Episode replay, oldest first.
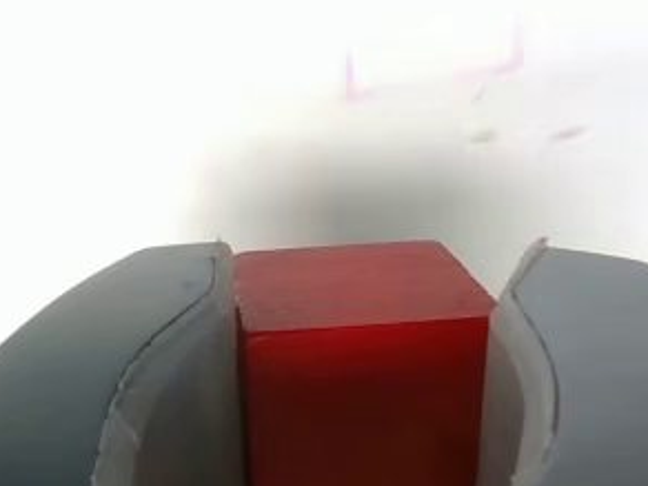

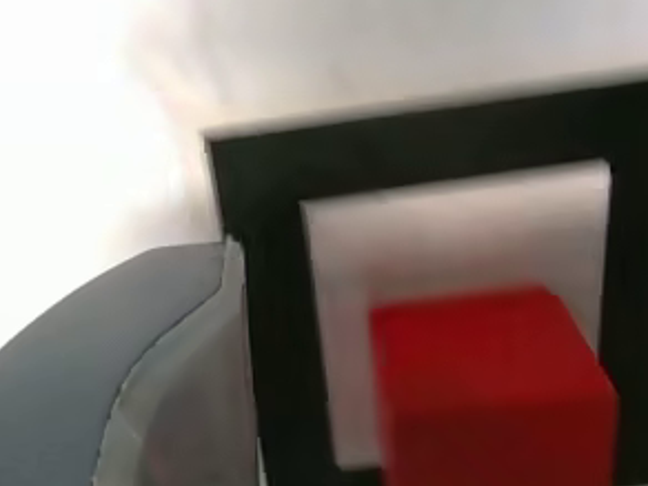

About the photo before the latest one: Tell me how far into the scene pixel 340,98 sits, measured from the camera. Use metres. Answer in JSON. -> {"estimate_m": 0.326}
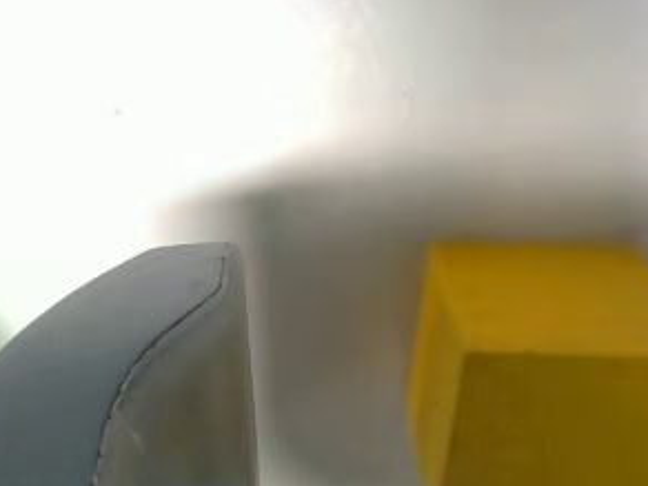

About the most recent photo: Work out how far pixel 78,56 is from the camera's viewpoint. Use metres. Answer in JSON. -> {"estimate_m": 0.153}
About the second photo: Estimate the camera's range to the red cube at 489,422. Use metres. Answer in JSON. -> {"estimate_m": 0.160}
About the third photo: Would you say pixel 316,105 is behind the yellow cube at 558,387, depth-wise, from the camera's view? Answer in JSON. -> {"estimate": true}
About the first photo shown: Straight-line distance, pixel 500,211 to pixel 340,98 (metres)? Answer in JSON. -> {"estimate_m": 0.077}
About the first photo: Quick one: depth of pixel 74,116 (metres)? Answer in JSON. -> {"estimate_m": 0.314}
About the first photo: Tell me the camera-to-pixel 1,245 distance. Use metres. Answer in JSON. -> {"estimate_m": 0.322}
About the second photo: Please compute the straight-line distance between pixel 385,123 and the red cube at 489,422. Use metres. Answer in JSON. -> {"estimate_m": 0.061}
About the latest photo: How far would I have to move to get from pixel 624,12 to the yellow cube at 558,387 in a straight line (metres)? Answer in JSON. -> {"estimate_m": 0.065}
